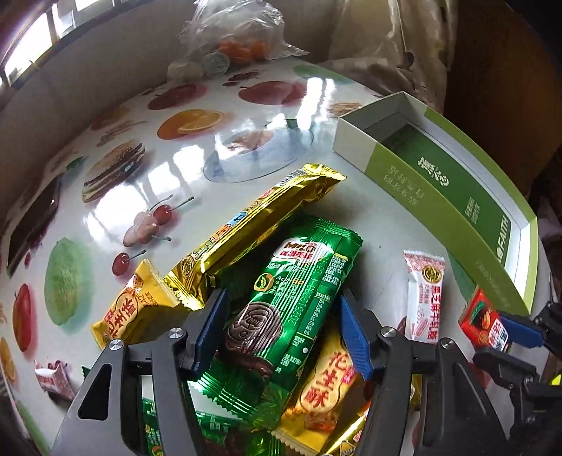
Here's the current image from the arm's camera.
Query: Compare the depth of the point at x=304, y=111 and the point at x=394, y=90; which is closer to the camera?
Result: The point at x=304, y=111.
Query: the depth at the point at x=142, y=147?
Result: Approximately 192 mm.
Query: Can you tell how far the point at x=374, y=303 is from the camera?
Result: Approximately 121 mm.
